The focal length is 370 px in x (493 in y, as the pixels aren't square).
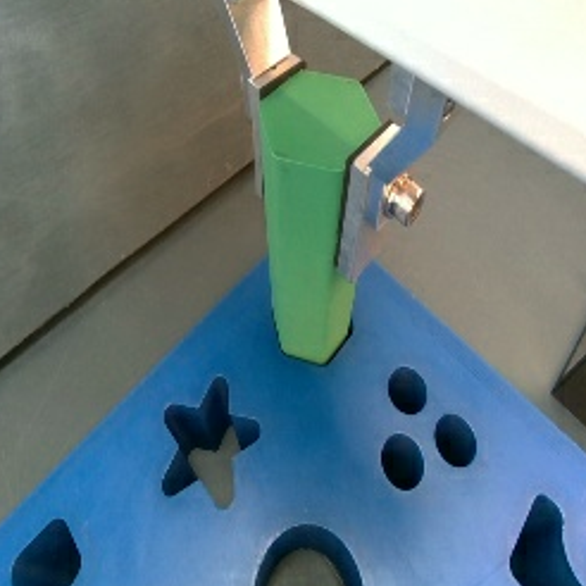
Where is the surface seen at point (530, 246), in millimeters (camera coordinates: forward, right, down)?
(283, 180, -27)

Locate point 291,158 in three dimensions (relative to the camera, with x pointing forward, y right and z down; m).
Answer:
(0.118, 0.000, -0.032)

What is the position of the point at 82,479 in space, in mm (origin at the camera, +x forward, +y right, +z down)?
(161, -92, 61)

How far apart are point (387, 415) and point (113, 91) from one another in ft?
0.782

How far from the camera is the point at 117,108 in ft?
0.845

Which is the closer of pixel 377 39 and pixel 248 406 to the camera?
pixel 377 39

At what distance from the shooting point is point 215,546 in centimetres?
14.9

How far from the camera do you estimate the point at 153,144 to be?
0.272 metres

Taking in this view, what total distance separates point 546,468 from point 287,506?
0.114m

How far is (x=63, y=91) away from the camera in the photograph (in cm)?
24.0

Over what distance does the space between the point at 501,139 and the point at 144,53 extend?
0.309m

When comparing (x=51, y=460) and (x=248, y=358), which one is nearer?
(x=248, y=358)

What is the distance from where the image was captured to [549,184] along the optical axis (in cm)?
31.3

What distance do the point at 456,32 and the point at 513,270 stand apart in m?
0.241

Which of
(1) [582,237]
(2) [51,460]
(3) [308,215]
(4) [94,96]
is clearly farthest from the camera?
(1) [582,237]

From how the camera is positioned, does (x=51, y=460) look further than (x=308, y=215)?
Yes

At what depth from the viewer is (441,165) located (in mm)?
324

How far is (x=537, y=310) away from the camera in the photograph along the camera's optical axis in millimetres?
257

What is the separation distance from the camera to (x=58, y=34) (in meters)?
0.236

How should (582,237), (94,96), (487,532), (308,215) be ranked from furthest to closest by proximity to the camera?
1. (582,237)
2. (94,96)
3. (487,532)
4. (308,215)

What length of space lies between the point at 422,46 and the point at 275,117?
0.063 metres

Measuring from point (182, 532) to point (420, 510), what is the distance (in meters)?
0.098

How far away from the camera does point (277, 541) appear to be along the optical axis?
15.4 centimetres
